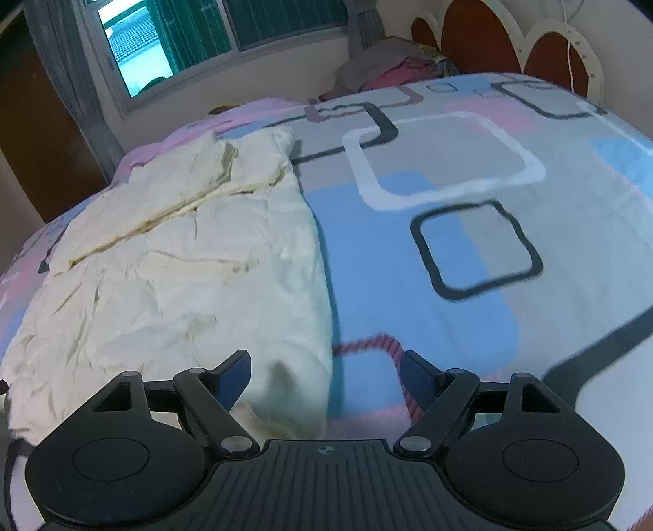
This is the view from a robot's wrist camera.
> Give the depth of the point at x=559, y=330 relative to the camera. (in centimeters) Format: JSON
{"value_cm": 19.1}
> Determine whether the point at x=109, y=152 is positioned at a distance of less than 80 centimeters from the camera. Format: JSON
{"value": false}
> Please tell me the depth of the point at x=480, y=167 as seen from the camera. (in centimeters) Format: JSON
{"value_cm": 35.1}
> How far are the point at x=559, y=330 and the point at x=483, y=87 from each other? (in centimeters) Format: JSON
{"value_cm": 68.1}
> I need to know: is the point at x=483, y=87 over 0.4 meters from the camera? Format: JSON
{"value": true}
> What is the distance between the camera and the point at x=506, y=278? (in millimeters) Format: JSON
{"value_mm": 236}
